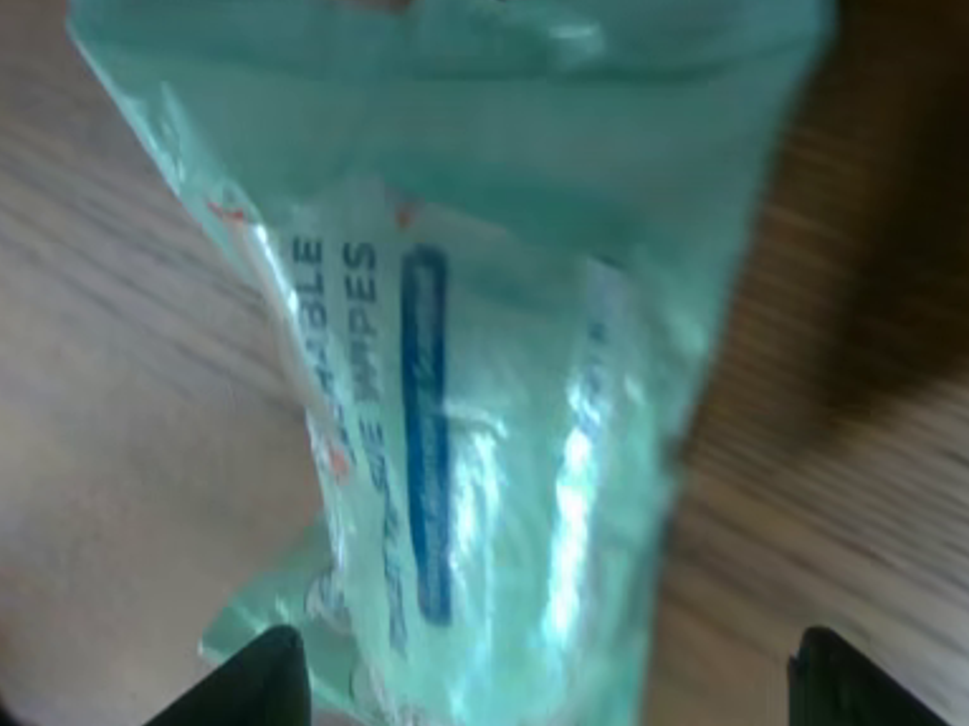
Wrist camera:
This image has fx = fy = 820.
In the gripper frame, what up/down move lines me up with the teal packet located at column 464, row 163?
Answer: 5.5 cm up
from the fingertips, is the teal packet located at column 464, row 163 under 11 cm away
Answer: yes
